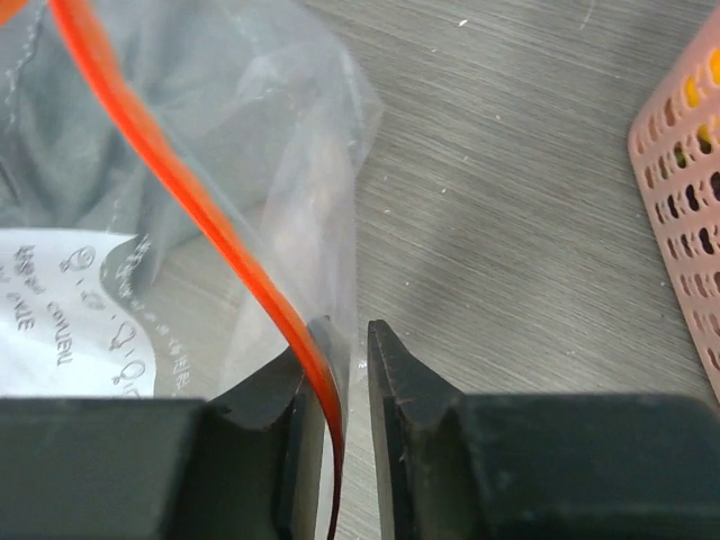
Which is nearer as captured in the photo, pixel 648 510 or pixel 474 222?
pixel 648 510

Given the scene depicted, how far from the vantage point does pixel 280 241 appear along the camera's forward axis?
1.088 feet

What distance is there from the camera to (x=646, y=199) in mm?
271

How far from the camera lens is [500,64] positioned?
31.0 centimetres

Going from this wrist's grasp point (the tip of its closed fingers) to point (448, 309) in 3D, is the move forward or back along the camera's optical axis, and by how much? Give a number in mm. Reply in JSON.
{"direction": "forward", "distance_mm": 158}

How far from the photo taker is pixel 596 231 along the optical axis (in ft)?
0.952

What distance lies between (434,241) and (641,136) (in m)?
0.137

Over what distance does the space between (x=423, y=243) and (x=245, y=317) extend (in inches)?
5.72

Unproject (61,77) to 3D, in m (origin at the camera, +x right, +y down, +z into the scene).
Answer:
(-0.241, -0.163, 0.360)

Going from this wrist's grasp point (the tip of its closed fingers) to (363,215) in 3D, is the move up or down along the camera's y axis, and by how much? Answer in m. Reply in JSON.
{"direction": "up", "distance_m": 0.061}

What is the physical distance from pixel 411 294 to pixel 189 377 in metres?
0.185

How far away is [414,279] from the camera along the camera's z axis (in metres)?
0.314

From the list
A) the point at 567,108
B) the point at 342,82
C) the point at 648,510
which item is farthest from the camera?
the point at 342,82

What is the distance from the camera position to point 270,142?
1.083ft

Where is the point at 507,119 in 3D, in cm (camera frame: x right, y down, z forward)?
(10.7, -10.8, 30.6)

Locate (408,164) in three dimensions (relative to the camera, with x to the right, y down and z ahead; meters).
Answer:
(0.040, -0.080, 0.319)

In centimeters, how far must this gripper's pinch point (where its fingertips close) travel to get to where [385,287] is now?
17.0

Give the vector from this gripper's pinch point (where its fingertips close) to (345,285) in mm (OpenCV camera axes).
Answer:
(-4, -10, 172)

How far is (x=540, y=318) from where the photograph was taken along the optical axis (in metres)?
0.295

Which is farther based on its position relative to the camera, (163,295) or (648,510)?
(163,295)

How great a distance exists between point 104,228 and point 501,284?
298 mm

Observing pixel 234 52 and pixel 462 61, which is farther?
pixel 234 52

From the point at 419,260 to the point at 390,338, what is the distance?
0.645 ft

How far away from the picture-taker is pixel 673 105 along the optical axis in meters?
0.212

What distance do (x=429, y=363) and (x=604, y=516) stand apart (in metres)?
0.285

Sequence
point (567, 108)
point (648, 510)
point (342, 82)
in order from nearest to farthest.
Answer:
1. point (648, 510)
2. point (567, 108)
3. point (342, 82)

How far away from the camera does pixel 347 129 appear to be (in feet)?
1.060
